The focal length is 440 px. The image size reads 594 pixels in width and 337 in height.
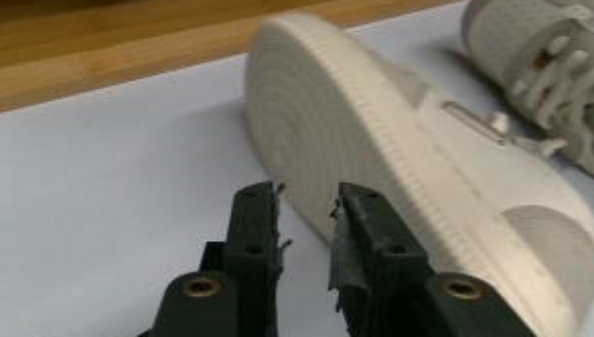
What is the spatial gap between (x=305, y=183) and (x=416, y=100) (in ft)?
0.180

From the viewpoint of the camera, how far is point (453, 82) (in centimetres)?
29.4

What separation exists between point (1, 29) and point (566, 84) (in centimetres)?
30.1

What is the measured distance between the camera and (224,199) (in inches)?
7.61

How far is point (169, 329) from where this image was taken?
0.198ft

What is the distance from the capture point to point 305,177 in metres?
0.178

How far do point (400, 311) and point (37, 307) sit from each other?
0.429 feet

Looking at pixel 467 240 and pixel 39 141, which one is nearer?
pixel 467 240

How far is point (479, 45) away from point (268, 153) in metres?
0.162

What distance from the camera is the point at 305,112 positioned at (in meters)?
0.164

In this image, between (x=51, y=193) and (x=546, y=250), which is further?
(x=51, y=193)

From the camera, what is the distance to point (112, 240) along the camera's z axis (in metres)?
0.169

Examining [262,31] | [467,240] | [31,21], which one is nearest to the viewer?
[467,240]

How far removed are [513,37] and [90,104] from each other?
0.766 feet

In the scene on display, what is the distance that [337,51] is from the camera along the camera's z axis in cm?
15.2

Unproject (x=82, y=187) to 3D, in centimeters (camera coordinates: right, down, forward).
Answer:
(-9.2, 0.8, 18.2)

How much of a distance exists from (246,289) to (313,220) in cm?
10.8

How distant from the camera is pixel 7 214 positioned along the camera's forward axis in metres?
0.167

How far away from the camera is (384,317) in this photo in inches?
3.04

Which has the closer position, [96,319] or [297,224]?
[96,319]

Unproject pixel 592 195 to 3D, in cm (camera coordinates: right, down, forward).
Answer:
(16.0, 1.5, 24.7)

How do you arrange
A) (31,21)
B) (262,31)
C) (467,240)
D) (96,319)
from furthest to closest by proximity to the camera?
(31,21) → (262,31) → (96,319) → (467,240)

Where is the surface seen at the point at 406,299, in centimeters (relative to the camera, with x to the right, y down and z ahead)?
(1.9, 2.3, 7.7)
